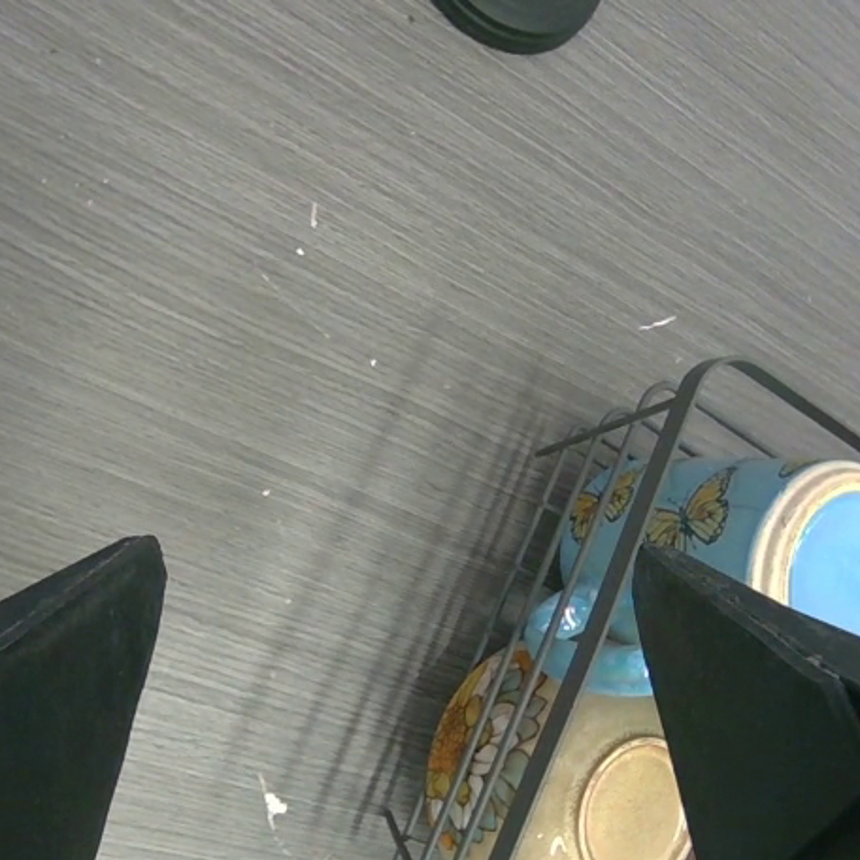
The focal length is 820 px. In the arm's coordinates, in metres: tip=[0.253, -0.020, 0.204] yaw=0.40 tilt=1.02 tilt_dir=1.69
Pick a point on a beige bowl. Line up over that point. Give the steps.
Beige bowl: pixel (606, 843)
Where the gripper would land: (200, 537)
Gap right in the picture: about 0.132 m
Gap up in the picture: about -0.110 m
Picture right, in the arm's axes = (cos(yaw), sin(yaw)) = (cos(0.40), sin(0.40)) = (0.921, 0.389)
Picture up, in the arm's axes = (-sin(yaw), cos(yaw)) = (-0.389, 0.921)
Move = gap right * picture right + gap up * picture up = 0.132 * (0.921, 0.389) + (-0.110) * (-0.389, 0.921) = (0.164, -0.050) m
New position = tip + move = (0.253, -0.020) + (0.164, -0.050) = (0.417, -0.070) m
Length of the move = sqrt(0.164^2 + (-0.050)^2) = 0.171 m
Already lined up (within 0.02 m)? 0.171 >= 0.02, so no
